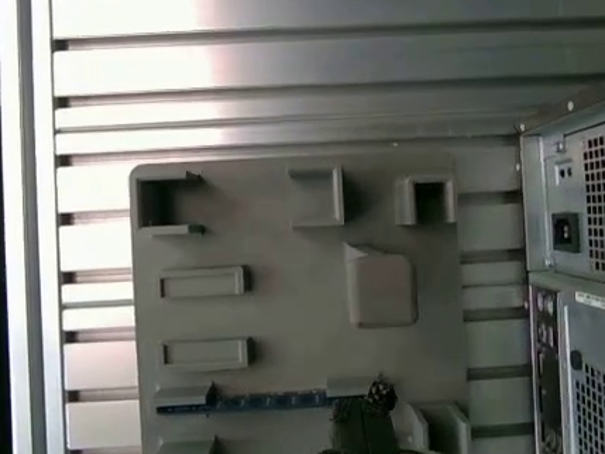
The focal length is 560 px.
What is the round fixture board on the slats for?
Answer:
The board is rectangular, not round; its purpose isn't clear.
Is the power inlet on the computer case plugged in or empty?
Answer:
The power inlet is empty, with no cable plugged in.
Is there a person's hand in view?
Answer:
No, there is no hand in view.
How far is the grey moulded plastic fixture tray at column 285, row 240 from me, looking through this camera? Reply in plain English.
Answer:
I'd estimate 37.5 cm.
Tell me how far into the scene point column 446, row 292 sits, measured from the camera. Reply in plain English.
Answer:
It's 37.4 cm away.
